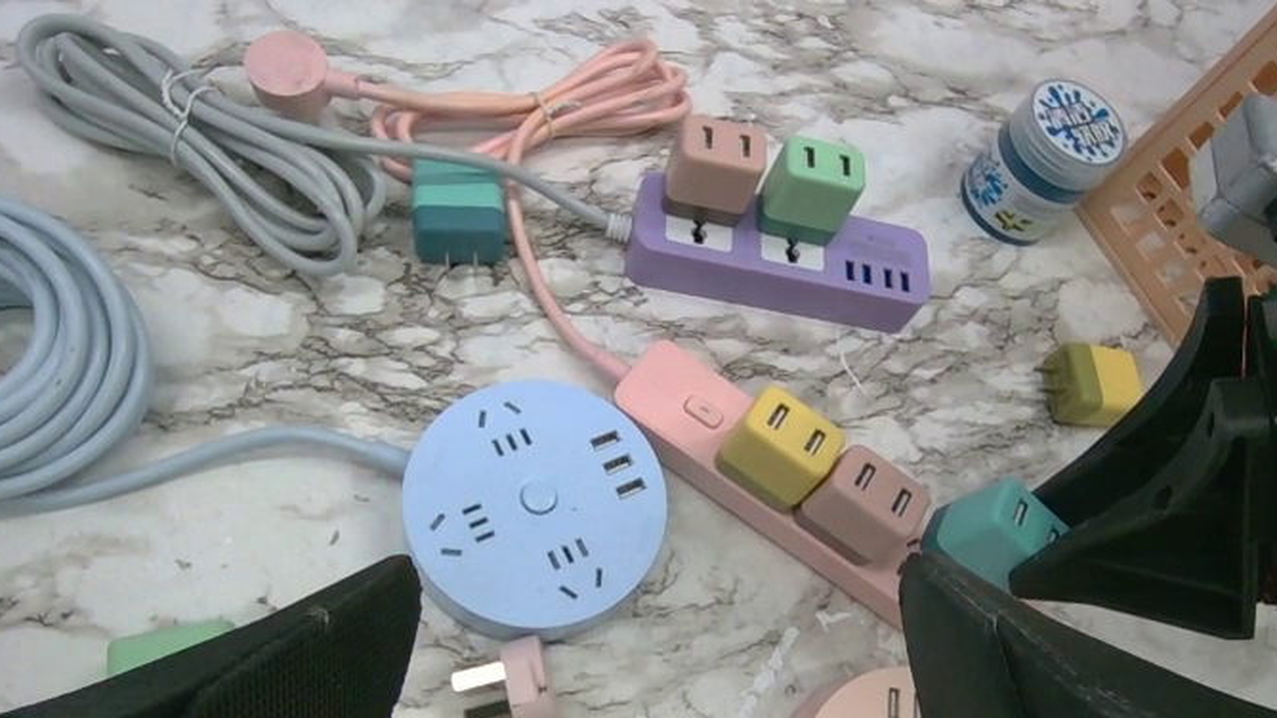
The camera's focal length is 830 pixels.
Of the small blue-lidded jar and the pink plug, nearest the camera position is the pink plug.
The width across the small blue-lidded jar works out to 6.0 centimeters.
